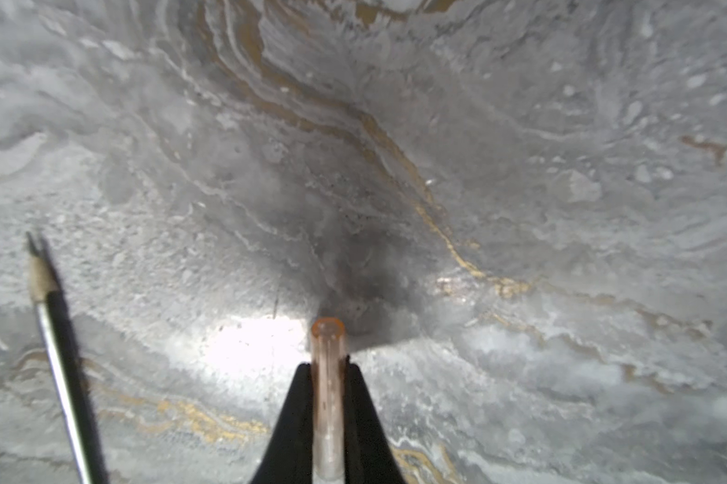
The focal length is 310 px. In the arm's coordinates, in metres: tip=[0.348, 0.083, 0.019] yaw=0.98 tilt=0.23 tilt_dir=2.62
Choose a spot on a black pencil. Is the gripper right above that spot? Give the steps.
Black pencil: at (62, 367)
Spot straight below the gripper: (337, 383)
Gap right in the image ≈ -0.097 m
Gap up in the image ≈ -0.006 m (measured parallel to the ground, though from here the point appears above the landing spot)
Image right, in the arm's axes = (cos(yaw), sin(yaw)) = (cos(0.98), sin(0.98)) = (0.557, 0.830)
Image up, in the arm's axes = (-sin(yaw), cos(yaw)) = (-0.830, 0.557)
Move = gap right · image right + gap up · image up = -0.097 · (0.557, 0.830) + (-0.006) · (-0.830, 0.557) = (-0.049, -0.084) m
Target = tip + move = (0.348, 0.083) + (-0.049, -0.084) = (0.299, -0.001) m
Length of the move = √((-0.049)² + (-0.084)²) = 0.097 m
Lined up (within 0.02 m)? 0.097 ≥ 0.02, so no
